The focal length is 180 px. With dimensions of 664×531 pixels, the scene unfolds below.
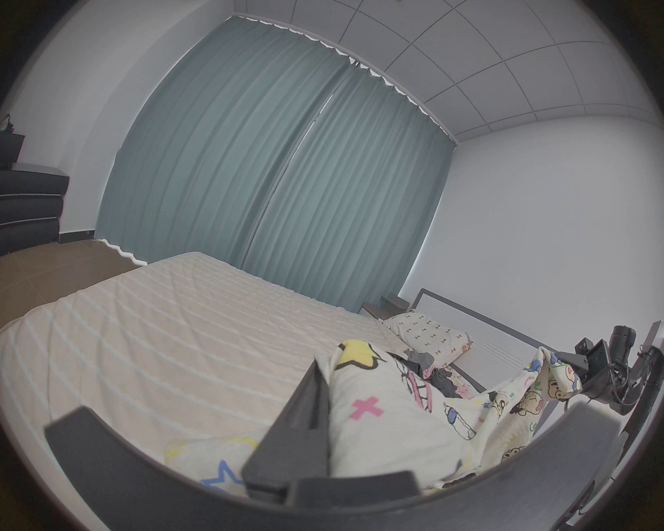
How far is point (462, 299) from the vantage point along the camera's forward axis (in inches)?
49.90

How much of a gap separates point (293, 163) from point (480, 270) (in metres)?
1.819

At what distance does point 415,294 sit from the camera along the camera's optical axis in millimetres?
1784

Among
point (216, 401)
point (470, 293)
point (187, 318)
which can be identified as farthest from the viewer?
point (470, 293)

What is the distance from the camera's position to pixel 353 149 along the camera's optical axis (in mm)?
1529

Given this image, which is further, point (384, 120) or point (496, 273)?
point (384, 120)

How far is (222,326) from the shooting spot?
0.550 meters

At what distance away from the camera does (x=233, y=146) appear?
4.008 feet

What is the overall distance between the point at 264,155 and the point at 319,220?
75.0cm

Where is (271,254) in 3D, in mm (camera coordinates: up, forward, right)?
(93, 1509, -511)

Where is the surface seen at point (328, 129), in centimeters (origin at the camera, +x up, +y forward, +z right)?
(124.9, 141.5, -2.7)

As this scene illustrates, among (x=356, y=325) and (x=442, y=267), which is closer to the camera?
(x=356, y=325)

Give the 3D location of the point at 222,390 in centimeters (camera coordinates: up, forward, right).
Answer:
(-29.1, 32.1, -24.9)

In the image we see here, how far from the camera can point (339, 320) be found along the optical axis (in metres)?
1.173

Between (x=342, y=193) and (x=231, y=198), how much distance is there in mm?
977

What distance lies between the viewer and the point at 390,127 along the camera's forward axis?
1.581 metres

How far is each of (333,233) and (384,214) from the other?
580 millimetres

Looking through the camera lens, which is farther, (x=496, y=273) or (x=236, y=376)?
(x=496, y=273)

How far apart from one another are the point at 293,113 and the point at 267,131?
0.298 metres

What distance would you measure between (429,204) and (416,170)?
1.394ft

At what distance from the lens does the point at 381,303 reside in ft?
6.604

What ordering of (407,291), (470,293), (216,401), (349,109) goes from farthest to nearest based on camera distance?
(407,291), (349,109), (470,293), (216,401)

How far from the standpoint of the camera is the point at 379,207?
66.96 inches
